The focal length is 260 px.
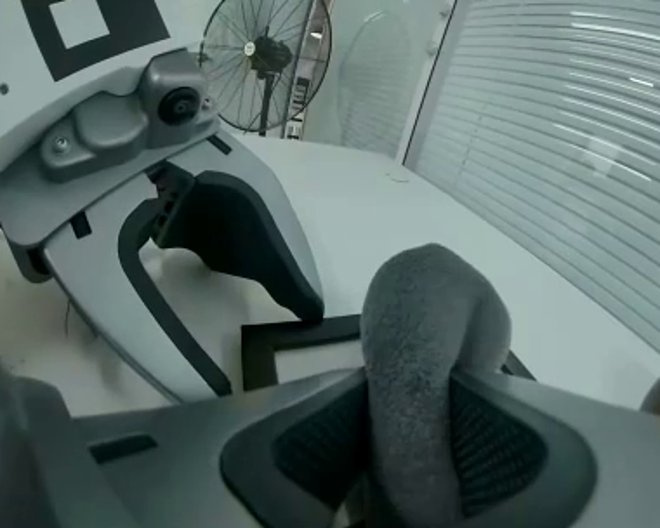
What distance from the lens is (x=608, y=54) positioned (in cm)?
14.8

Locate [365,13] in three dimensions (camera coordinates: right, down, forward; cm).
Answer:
(6.1, -90.6, 71.6)

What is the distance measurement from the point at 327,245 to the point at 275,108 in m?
1.853

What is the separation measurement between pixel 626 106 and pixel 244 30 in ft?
4.602

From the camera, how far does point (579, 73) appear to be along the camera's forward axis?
7.79 inches

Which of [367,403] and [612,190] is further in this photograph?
[612,190]

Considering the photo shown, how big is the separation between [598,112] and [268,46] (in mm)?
1280

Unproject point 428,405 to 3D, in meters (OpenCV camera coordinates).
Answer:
(0.029, 0.046, 0.074)

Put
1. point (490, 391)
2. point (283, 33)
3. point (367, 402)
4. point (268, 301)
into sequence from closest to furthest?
point (490, 391) < point (367, 402) < point (268, 301) < point (283, 33)

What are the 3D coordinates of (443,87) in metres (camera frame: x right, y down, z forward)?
(0.224, -0.385, 0.452)

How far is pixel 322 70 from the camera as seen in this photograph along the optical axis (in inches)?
44.01

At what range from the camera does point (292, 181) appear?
359 mm

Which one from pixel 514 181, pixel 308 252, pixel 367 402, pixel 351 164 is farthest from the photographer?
pixel 351 164

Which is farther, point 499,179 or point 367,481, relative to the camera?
point 499,179

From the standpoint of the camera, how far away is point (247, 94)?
3.802 ft

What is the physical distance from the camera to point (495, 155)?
0.359 m

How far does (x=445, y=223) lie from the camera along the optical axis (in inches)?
12.83

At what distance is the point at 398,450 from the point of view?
78 millimetres

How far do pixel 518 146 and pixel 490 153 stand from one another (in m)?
0.056

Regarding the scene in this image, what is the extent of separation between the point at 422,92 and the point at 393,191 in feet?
0.932

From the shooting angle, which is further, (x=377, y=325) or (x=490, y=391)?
(x=377, y=325)

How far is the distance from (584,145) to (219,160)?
1.359ft

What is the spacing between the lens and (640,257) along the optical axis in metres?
0.168
